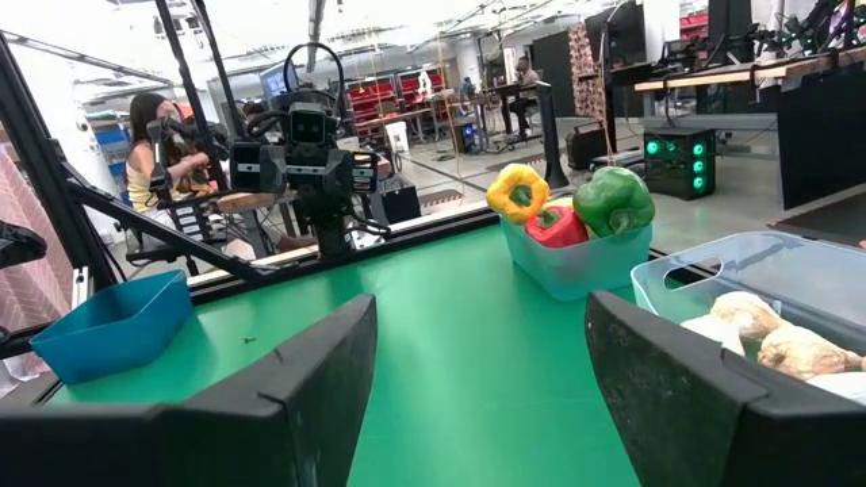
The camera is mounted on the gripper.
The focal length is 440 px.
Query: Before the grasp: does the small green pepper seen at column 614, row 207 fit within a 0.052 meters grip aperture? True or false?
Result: False
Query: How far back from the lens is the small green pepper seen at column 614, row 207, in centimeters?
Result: The depth is 46.1 centimeters.
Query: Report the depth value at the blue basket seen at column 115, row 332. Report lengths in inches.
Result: The depth is 20.7 inches.
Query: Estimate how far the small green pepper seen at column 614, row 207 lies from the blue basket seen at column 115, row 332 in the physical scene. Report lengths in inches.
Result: roughly 23.6 inches
